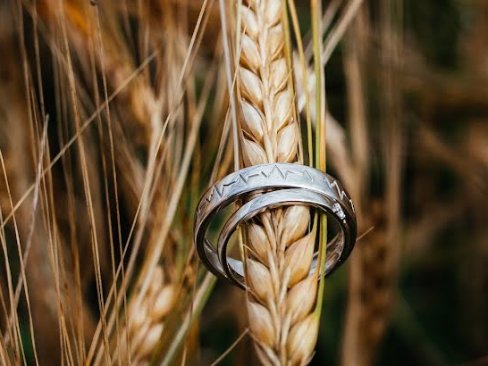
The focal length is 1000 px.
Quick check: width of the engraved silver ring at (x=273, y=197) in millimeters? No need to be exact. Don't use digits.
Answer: twenty-one millimetres
